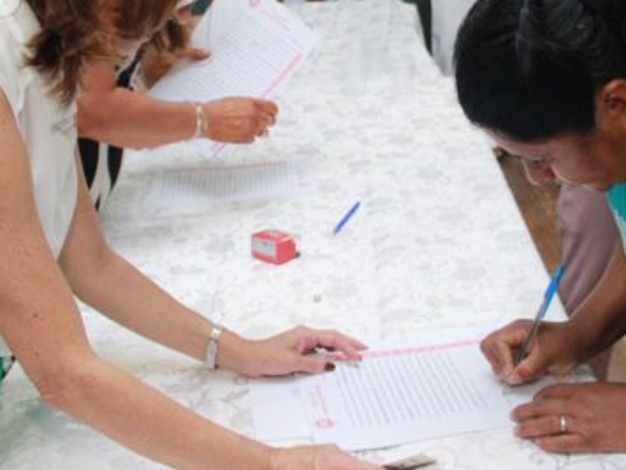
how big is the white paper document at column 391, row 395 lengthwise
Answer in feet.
1.1 feet
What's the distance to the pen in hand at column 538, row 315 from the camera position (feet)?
5.6 feet
